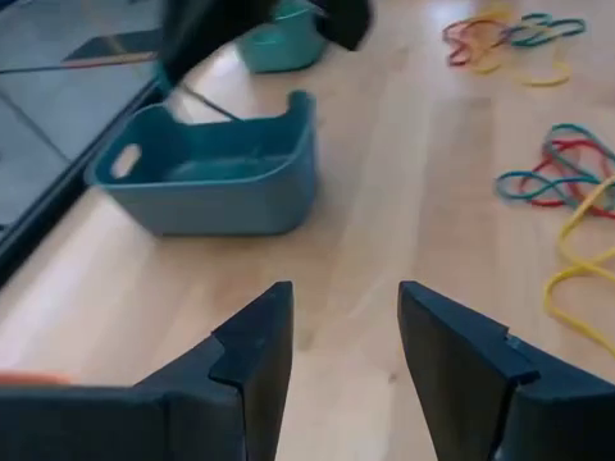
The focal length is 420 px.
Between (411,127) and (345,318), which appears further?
(411,127)

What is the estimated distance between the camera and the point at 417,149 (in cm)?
32.1

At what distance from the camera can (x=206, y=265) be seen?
0.286 meters

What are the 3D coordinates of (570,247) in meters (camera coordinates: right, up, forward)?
(0.150, -0.010, 0.234)

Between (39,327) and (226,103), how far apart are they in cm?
27.3

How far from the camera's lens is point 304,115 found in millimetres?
302

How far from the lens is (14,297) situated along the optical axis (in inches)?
12.10

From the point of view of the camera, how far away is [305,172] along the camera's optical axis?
272 mm

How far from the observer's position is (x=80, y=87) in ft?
9.228

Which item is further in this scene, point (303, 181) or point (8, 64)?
point (8, 64)

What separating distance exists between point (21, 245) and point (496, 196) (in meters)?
0.363

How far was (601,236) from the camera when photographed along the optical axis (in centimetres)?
23.5

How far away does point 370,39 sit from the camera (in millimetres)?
467

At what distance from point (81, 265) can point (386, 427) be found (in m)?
0.251

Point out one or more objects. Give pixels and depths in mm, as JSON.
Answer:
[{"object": "counter", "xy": [410, 219], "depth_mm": 274}]

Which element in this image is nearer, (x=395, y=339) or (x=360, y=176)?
(x=395, y=339)

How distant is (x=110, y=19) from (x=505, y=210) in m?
4.254

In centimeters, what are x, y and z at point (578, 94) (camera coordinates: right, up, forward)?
(21.3, 10.7, 32.4)
